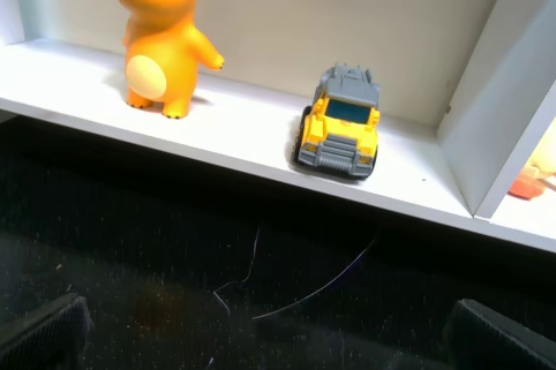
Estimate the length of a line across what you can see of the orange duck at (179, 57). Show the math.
True span ~ 8.2 cm
Edge pixels: (125, 60), (220, 55)
Span in pixels = sqrt((220 - 125)**2 + (60 - 55)**2) = 95 px
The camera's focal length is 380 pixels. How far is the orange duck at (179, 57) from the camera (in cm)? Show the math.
Depth = focal length * true span / span in pixels = 380 * 8.2 / 95 = 32.8 cm
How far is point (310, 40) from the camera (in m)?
0.421
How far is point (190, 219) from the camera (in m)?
0.377
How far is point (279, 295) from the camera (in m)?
0.311
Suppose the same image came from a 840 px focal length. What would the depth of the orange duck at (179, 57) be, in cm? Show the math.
Depth = focal length * true span / span in pixels = 840 * 8.2 / 95 = 72.5 cm
